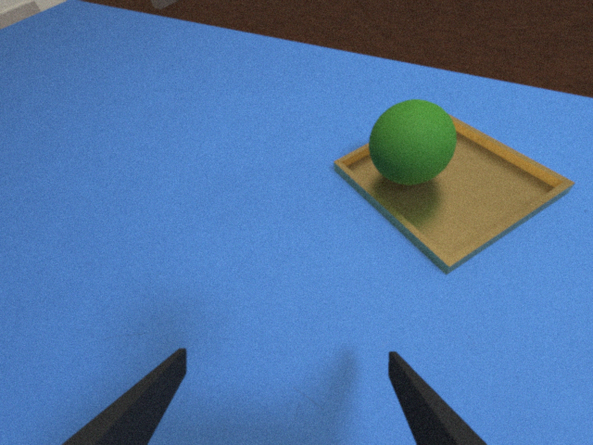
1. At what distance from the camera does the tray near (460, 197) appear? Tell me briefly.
Around 26.5 centimetres.
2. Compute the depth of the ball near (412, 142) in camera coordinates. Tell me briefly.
About 23.4 centimetres.
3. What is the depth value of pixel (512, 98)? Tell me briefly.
Approximately 33.5 centimetres.
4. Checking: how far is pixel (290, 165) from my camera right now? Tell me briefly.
Depth: 32.9 centimetres.
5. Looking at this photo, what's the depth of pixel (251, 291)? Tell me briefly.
The camera is 24.7 centimetres from pixel (251, 291).
